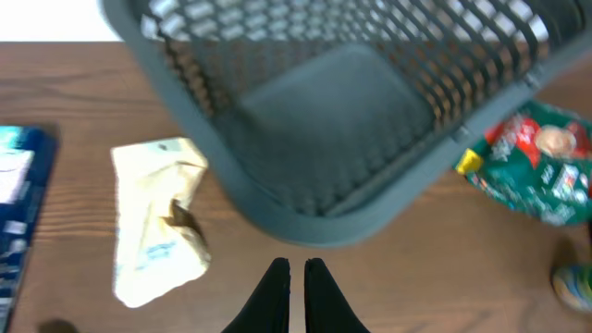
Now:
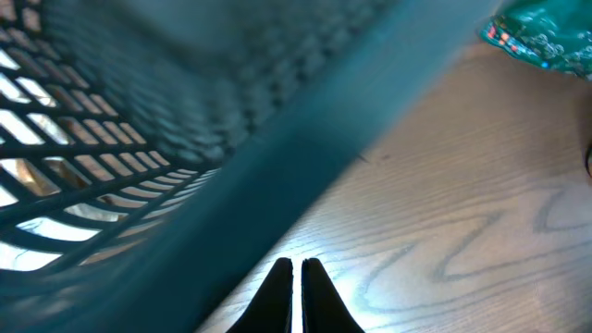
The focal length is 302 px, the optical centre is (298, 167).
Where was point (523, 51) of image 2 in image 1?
[496, 194]
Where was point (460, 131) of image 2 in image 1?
[457, 242]
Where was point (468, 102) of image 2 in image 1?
[462, 222]
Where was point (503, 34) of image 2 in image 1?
[483, 182]
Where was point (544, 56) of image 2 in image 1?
[510, 199]
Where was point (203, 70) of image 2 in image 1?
[293, 169]
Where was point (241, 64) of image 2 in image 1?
[317, 170]
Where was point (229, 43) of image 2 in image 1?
[312, 156]
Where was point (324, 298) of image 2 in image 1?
on the gripper
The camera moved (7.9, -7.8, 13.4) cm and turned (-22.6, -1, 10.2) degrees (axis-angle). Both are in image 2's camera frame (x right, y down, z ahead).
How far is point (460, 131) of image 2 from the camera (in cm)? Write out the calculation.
Same point in image 1: (457, 242)
Lens distortion: small
Without the rotation = (457, 242) rotated by (22.6, 1, -10.2) degrees = (464, 92)
Parallax in y = 92 - 131 = -39 px
Pixels from centre = 92 - 167 = -75 px
Depth = (focal length * move down - pixels from centre * move ahead) / parallax = (302 * (-7.8) - (-75) * 13.4) / (-39) = (-2355.6 - (-1005)) / (-39) = -1350.6 / (-39) = 34.6 cm
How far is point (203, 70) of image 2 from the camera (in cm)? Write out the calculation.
Same point in image 1: (293, 169)
Lens distortion: small
Without the rotation = (293, 169) rotated by (22.6, 1, -10.2) degrees = (287, 45)
Parallax in x = 287 - 203 = 84 px
Pixels from centre = 287 - 298 = -11 px
Depth = (focal length * move right - pixels from centre * move ahead) / parallax = (302 * 7.9 - (-11) * 13.4) / 84 = (2385.8 - (-147.4)) / 84 = 2533.2 / 84 = 30.2 cm
